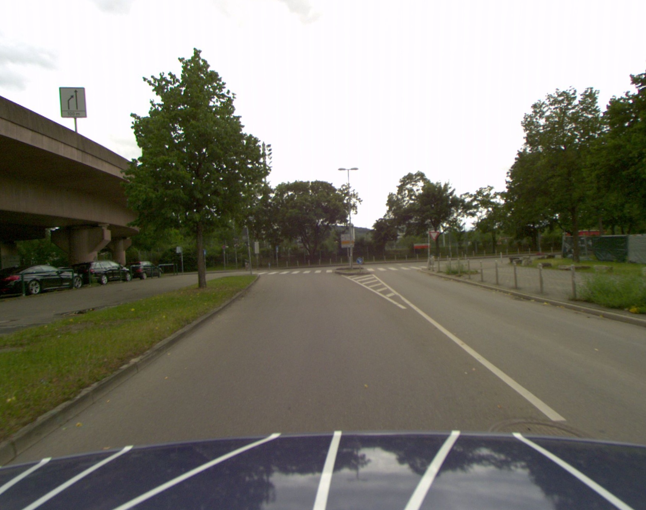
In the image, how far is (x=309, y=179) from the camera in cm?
5356

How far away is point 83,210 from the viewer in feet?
86.6

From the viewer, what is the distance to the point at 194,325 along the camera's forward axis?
26.1 feet

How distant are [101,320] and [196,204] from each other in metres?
6.39

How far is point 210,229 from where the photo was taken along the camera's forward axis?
15.2m

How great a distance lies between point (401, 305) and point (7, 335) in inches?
382

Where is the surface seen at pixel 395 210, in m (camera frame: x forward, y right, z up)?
(55.31, 11.78, 7.06)

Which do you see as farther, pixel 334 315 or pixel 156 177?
pixel 156 177

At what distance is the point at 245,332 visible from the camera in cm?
780

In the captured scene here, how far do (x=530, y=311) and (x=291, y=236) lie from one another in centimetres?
4839

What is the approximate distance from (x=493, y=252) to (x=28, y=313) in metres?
57.1

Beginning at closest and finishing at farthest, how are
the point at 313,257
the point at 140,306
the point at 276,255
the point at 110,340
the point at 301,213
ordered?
the point at 110,340 < the point at 140,306 < the point at 301,213 < the point at 313,257 < the point at 276,255

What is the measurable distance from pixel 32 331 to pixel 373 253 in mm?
51993

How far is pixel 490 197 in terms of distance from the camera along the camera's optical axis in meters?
51.6

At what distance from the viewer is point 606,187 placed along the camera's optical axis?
14980 millimetres

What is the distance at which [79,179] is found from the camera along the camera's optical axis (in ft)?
73.2

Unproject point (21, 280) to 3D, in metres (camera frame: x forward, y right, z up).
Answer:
(14.76, -12.19, -1.04)

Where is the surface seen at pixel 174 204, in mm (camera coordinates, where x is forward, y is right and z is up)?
(12244, -5057, 1712)

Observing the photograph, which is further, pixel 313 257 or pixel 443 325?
pixel 313 257

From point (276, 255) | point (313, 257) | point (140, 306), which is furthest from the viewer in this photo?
point (276, 255)

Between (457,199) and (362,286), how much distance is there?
39660 mm

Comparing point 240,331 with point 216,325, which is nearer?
point 240,331

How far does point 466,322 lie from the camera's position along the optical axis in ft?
26.0
